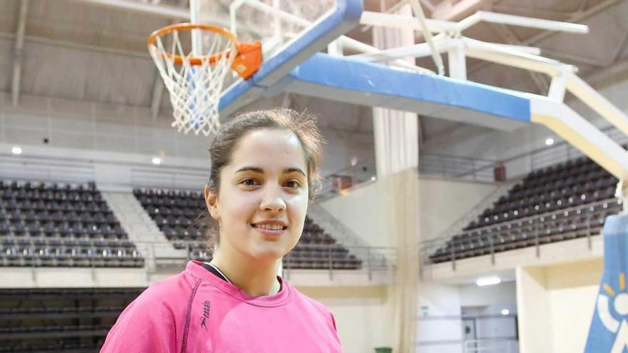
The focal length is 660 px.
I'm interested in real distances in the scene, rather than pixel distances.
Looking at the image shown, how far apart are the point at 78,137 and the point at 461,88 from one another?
13272 mm

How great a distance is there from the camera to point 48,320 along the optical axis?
1393 centimetres

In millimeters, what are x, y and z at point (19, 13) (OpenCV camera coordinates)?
(-6607, -3668, 14883)

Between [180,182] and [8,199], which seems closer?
[8,199]

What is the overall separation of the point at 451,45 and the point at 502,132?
12251 mm

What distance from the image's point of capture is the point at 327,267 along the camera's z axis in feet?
48.4

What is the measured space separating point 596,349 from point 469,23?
9.93 ft

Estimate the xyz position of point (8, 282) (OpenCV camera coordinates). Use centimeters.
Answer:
(-535, 187, 1163)

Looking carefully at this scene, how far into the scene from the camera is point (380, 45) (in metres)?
13.8

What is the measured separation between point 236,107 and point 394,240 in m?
7.91

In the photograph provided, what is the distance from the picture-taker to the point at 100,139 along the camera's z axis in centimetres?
1712

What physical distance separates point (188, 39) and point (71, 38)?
301 cm

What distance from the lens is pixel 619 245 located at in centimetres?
549

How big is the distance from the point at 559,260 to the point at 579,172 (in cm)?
354

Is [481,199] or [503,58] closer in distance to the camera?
[503,58]

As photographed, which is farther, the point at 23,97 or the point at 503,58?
the point at 23,97

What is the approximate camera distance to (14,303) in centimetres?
1375

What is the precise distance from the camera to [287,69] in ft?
17.5

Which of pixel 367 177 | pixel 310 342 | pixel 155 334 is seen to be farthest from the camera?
pixel 367 177

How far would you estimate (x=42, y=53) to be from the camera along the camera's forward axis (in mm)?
16047

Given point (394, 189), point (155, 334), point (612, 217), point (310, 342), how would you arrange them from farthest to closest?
1. point (394, 189)
2. point (612, 217)
3. point (310, 342)
4. point (155, 334)

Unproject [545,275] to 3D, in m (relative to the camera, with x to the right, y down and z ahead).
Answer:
(4.48, 1.92, 12.84)

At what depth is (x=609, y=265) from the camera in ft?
18.4
